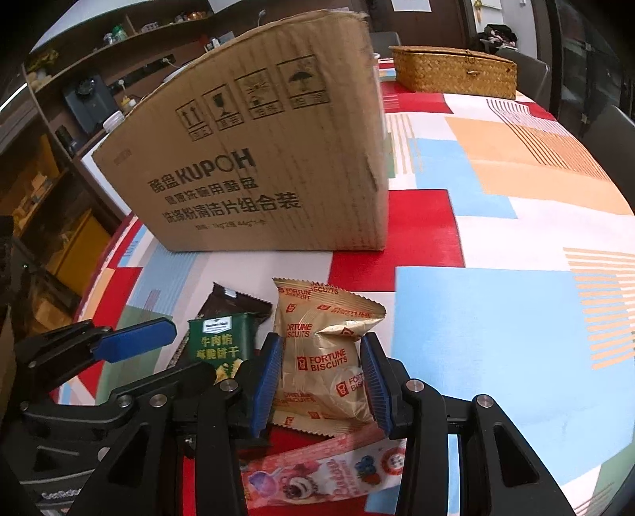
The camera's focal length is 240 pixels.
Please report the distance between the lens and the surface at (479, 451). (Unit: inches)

about 1.8 in

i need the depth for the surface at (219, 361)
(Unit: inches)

about 5.1 in

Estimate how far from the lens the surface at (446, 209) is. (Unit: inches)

about 7.0 in

